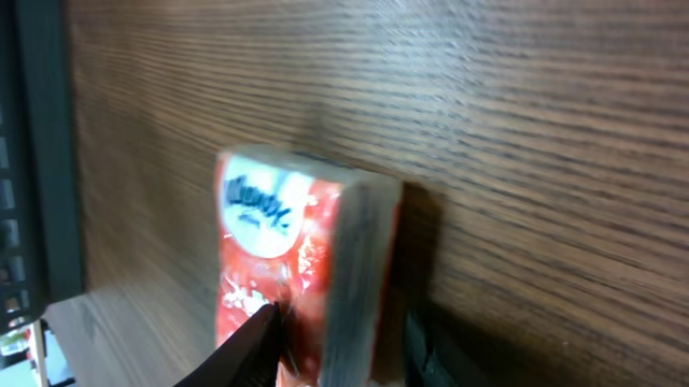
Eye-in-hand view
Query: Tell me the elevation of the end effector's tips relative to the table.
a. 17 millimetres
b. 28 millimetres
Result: a
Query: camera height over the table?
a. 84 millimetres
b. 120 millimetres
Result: a
